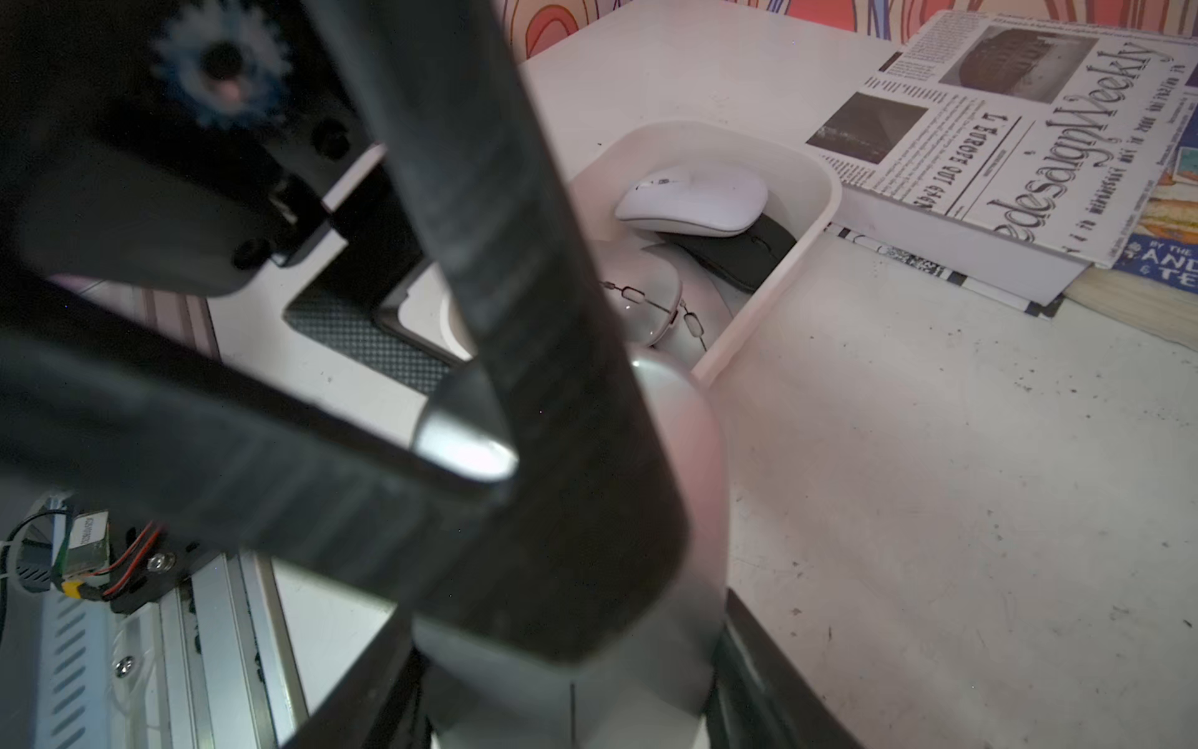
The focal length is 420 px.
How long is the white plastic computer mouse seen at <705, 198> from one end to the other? about 0.102 m
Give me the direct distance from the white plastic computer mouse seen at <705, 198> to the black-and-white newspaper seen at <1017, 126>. about 0.216 m
